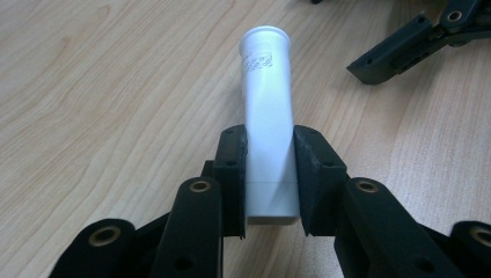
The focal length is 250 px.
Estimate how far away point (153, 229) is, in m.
0.066
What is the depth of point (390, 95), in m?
0.144
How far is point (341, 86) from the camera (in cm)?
15.0
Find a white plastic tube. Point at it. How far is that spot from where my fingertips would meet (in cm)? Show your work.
Where the fingertips would meet: at (267, 155), depth ≈ 11.4 cm
White plastic tube: at (271, 188), depth ≈ 8.4 cm
Ahead = object depth - fingertip depth = 8.4 - 11.4 = -3.0 cm
Right of the fingertips ≈ -0.1 cm
Down from the fingertips ≈ 0.9 cm
Distance = √(ahead² + right² + down²) = √((-3.0)² + (-0.1)² + 0.9²) = 3.1 cm
